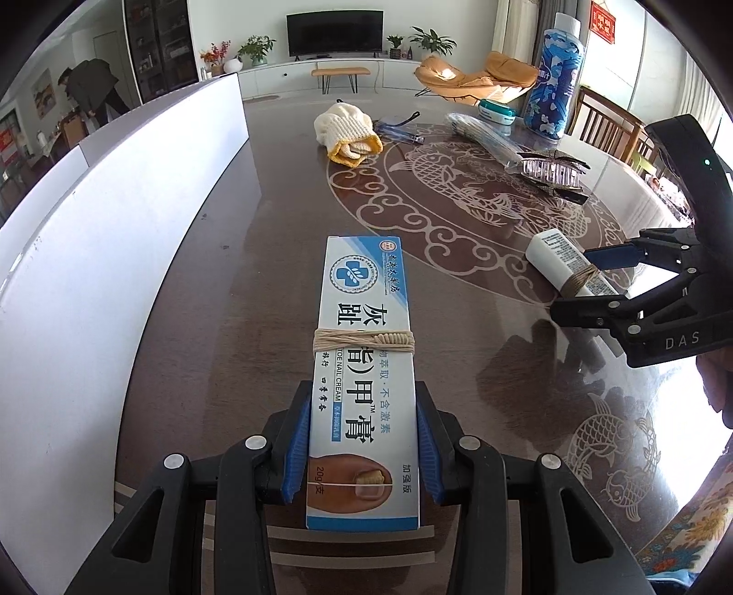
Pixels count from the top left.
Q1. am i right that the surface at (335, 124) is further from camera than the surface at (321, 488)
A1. yes

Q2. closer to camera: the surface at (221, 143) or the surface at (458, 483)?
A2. the surface at (458, 483)

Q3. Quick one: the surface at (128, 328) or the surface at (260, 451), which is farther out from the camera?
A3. the surface at (128, 328)

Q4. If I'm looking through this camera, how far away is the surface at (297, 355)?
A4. ~5.5 inches

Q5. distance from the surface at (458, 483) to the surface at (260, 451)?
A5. ~2.2 inches

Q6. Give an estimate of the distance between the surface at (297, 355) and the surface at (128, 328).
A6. ~4.4 inches

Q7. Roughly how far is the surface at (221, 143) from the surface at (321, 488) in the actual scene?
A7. ~12.5 inches

